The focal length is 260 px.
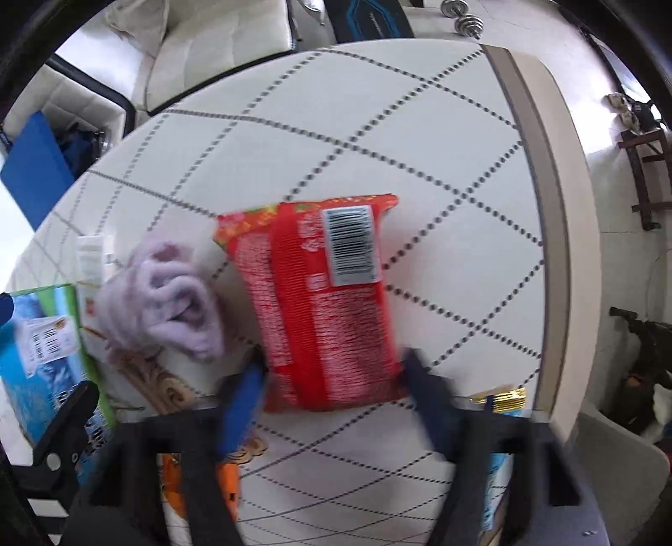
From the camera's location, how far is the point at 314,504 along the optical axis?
160 mm

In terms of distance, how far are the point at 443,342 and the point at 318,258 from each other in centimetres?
8.2

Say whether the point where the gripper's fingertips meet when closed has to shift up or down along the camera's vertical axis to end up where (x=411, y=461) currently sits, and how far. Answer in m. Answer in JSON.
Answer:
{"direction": "down", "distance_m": 0.084}

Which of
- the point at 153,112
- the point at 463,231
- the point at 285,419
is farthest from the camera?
the point at 153,112

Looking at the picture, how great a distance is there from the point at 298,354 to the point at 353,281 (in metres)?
0.04

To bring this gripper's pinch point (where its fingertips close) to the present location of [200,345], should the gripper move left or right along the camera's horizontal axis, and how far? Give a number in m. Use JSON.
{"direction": "left", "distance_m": 0.062}

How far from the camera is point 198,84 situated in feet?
1.31

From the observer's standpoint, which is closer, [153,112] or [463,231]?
[463,231]

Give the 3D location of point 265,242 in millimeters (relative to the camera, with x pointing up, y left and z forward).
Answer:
(16, 25, 92)

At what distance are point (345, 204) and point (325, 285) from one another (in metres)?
0.03

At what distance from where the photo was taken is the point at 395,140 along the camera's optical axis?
112mm

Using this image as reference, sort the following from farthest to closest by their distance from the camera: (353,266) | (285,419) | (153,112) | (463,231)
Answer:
1. (153,112)
2. (285,419)
3. (463,231)
4. (353,266)

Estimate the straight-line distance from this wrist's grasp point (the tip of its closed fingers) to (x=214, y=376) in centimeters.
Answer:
8.3

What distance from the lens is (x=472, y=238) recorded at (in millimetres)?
116

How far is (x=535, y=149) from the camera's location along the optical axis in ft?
0.33

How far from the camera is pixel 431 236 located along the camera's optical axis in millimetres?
118

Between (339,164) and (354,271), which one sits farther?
(339,164)

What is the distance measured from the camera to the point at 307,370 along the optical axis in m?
0.10

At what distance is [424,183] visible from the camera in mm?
114

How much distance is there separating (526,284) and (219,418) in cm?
15.7

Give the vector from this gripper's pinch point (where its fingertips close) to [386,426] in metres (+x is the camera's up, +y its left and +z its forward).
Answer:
(-0.049, -0.031, 0.009)

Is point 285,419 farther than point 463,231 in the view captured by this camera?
Yes

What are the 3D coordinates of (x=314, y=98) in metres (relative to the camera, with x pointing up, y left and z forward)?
(0.100, 0.010, 0.112)

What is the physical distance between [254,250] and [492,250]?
0.11 meters

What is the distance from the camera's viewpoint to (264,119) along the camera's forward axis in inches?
4.61

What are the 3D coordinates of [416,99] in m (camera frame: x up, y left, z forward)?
(0.098, -0.044, 0.106)

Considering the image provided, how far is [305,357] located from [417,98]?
14.0cm
